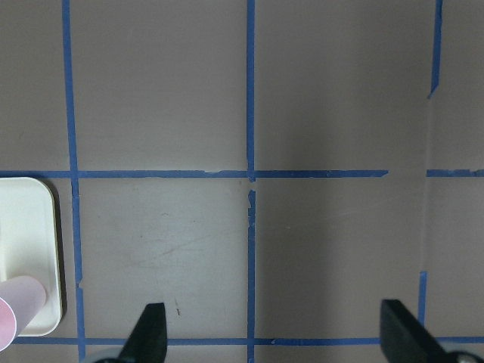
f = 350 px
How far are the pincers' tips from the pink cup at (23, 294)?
41 cm
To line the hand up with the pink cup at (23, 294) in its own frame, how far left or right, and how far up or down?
29 cm left, 11 cm down
